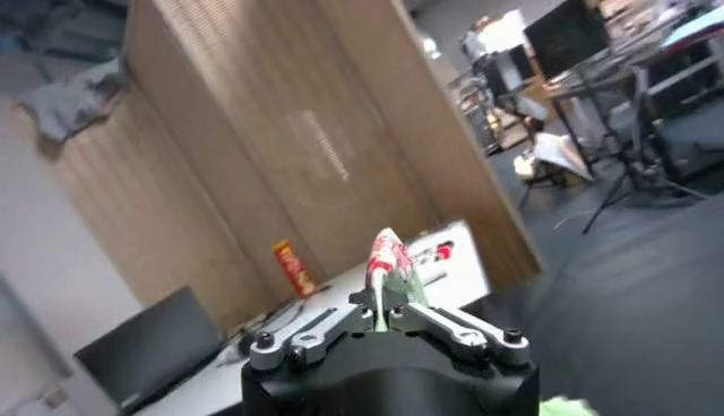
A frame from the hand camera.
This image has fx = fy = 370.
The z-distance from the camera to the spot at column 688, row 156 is 2.393 m.
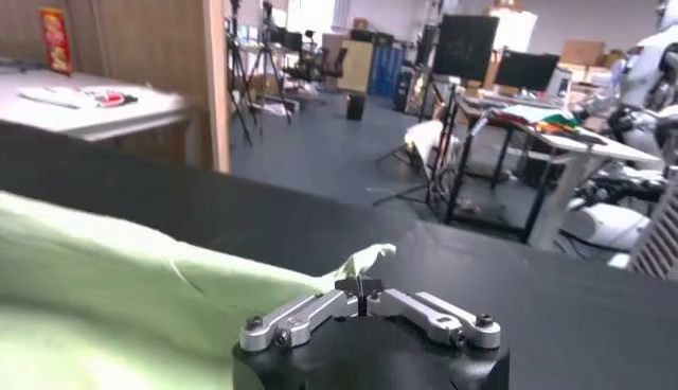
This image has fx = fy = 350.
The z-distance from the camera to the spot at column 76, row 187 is 0.482 m.
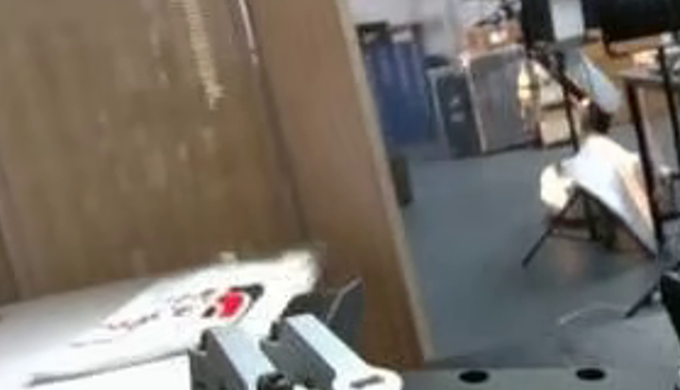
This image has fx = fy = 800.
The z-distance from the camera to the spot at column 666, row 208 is 3.368 m.
